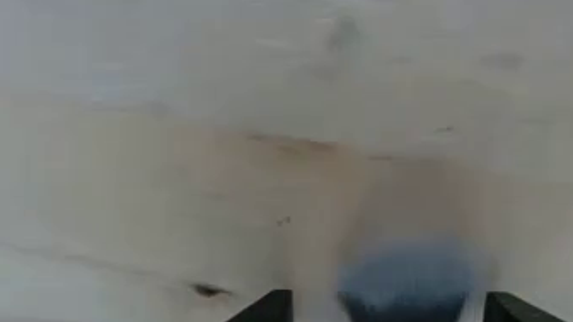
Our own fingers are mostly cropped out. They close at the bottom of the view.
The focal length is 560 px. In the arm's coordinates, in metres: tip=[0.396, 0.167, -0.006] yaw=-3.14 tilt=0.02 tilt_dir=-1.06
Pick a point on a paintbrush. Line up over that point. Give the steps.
Paintbrush: pixel (401, 319)
Where the gripper would land: (391, 301)
Offset right in the image ≈ 0.002 m
Offset up in the image ≈ -0.004 m
Image right, in the arm's axes = (cos(yaw), sin(yaw)) = (cos(-3.14), sin(-3.14)) = (-1.000, -0.002)
Image up, in the arm's axes = (-sin(yaw), cos(yaw)) = (0.002, -1.000)
Move = offset right × image right + offset up × image up = 0.002 × (-1.000, -0.002) + (-0.004) × (0.002, -1.000) = (-0.002, 0.004) m
New position = tip + move = (0.396, 0.167) + (-0.002, 0.004) = (0.394, 0.171) m
Distance to move = √((-0.002)² + 0.004²) = 0.004 m
Already lined up (within 0.02 m)? 0.004 < 0.02, so yes
